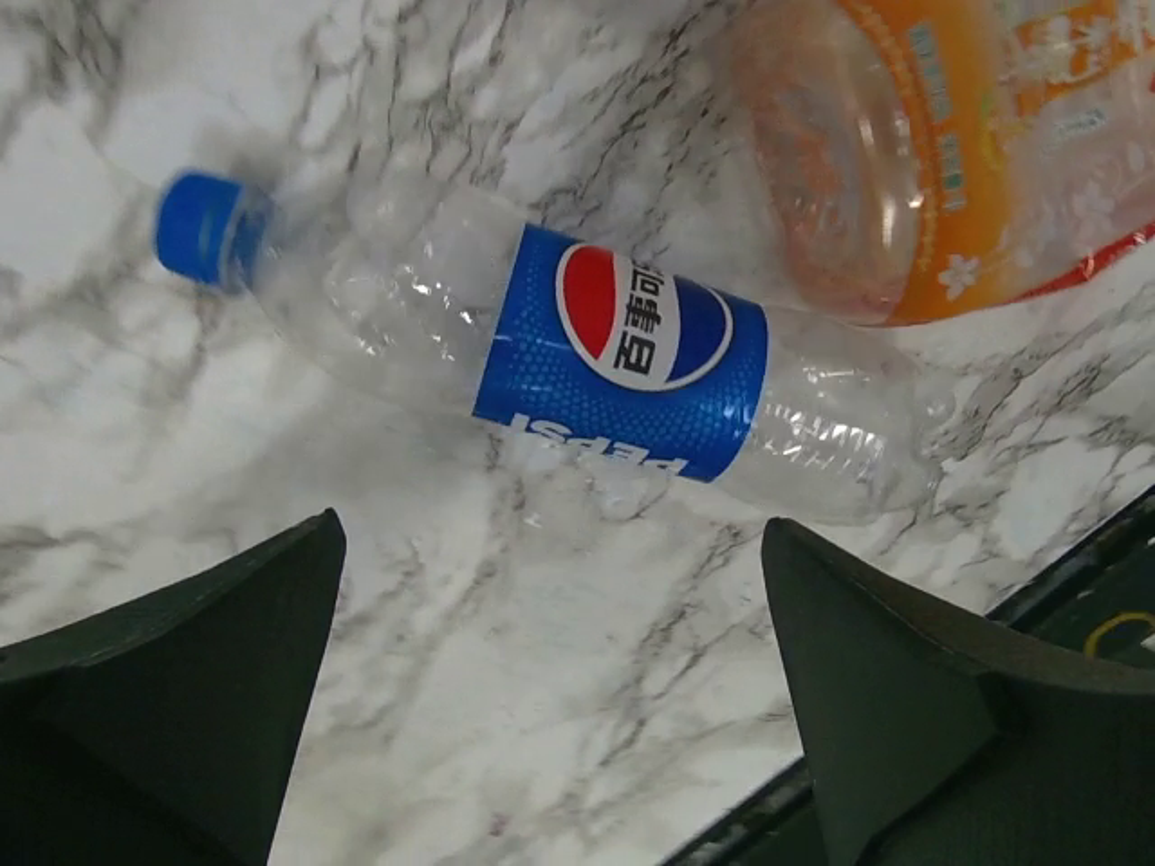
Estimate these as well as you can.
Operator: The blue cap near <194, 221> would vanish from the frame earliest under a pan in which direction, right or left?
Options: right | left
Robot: right
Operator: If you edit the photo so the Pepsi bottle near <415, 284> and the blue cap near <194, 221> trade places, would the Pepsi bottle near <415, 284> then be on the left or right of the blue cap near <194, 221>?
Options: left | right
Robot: left
